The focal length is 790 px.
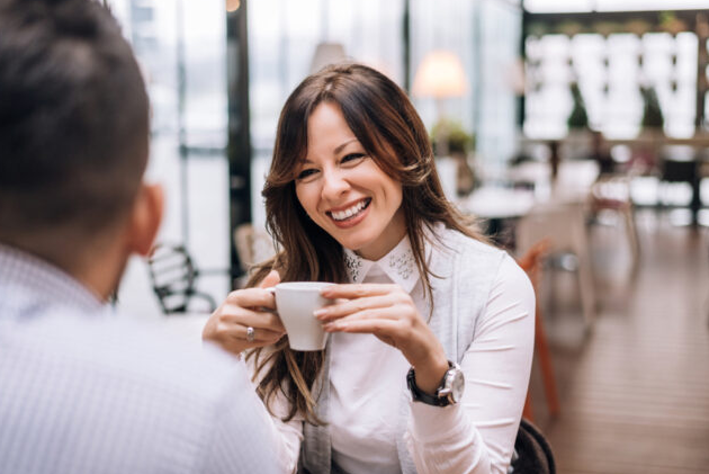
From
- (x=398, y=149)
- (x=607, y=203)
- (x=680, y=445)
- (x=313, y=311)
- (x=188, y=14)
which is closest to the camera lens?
(x=313, y=311)

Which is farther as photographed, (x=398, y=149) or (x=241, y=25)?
(x=241, y=25)

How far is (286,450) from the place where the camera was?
1380 millimetres

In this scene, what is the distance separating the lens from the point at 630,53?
42.3ft

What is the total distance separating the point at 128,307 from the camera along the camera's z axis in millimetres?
4630

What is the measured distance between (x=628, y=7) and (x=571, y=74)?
1.36m

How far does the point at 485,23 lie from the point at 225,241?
286 inches

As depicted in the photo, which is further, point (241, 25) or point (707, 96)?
point (707, 96)

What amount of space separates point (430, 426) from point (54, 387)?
2.27 feet

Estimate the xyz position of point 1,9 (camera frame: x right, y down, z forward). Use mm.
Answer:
(-271, -175, 611)

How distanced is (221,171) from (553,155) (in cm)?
299

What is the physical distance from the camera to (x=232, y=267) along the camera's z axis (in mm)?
5146

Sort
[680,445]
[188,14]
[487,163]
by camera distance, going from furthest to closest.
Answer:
[487,163] > [188,14] > [680,445]

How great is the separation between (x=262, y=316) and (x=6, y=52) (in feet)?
1.91

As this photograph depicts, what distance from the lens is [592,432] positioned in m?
3.66

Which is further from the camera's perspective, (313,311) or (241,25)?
(241,25)

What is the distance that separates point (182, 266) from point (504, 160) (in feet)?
30.8

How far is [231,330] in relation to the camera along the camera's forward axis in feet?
3.67

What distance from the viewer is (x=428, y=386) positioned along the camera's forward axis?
3.61 ft

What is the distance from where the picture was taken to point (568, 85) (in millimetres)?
13235

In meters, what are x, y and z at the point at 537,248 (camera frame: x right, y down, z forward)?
(0.75, 0.05, 3.26)

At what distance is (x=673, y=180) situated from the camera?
10.8m

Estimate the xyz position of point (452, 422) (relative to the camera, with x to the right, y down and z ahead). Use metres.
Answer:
(0.14, 0.27, 1.13)
